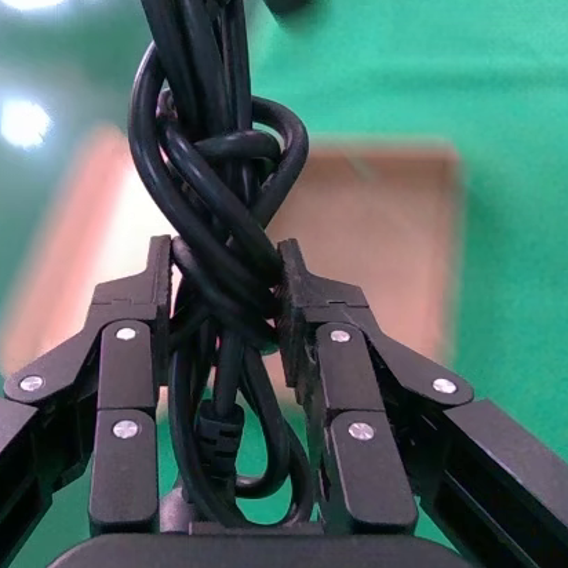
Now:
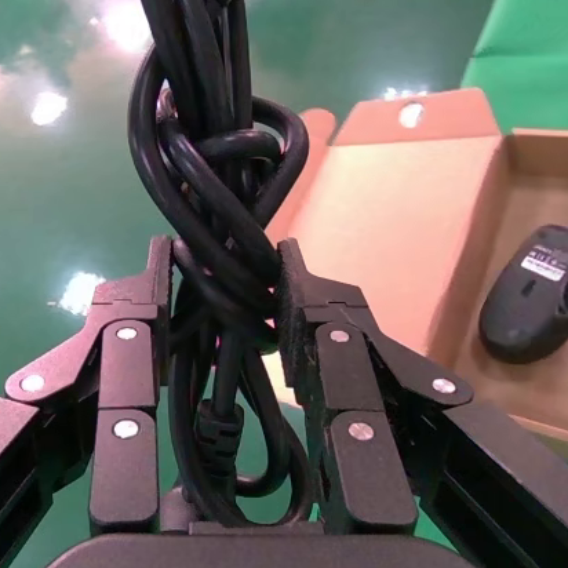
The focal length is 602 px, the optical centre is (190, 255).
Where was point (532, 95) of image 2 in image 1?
[310, 109]
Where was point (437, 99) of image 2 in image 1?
hidden
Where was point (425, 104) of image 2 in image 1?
hidden
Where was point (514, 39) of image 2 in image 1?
[294, 60]
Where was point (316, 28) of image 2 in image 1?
[127, 50]
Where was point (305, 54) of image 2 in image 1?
[118, 75]
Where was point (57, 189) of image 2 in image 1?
out of view
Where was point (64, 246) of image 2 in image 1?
out of view
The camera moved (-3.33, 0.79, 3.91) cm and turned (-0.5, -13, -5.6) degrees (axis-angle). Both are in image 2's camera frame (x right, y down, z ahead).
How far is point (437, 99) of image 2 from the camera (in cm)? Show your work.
Same point in image 1: hidden, so can't triangulate
Depth by eye ≈ 53.6 cm
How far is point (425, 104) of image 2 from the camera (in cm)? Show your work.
Same point in image 1: hidden, so can't triangulate
Depth by eye ≈ 54.5 cm
